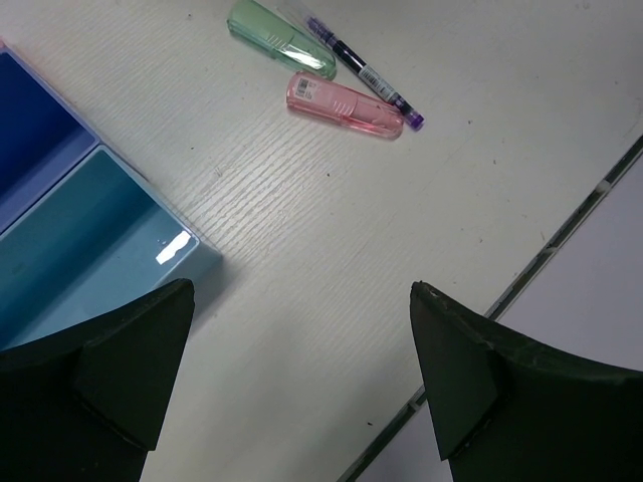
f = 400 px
my fingertips and the purple-inked pen: how far apart? Use centimetres. No need to be exact. -> roughly 22 centimeters
how far to the pastel green highlighter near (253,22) from the fingertips
Use centimetres. No need to be exact. -> Estimated at 22 centimeters.
